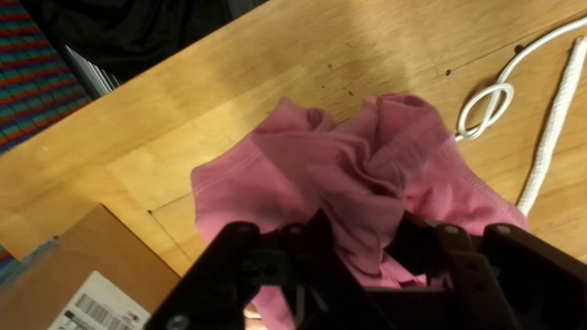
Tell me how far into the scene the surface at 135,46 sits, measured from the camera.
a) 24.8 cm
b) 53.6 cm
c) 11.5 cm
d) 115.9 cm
d)

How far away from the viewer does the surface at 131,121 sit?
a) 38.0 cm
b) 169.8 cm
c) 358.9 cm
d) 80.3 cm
a)

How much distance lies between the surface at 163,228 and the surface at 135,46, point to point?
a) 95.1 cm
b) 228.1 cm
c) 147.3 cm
a)

